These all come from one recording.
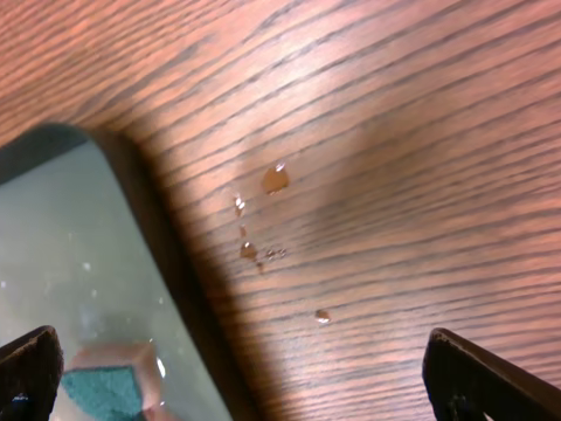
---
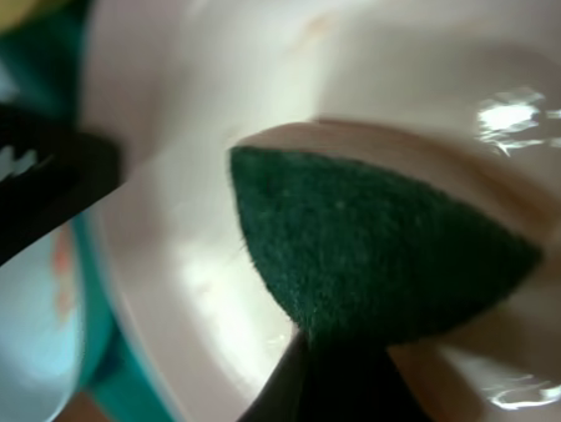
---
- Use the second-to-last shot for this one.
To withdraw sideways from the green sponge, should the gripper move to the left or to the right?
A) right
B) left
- A
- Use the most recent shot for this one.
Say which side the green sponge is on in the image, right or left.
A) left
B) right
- B
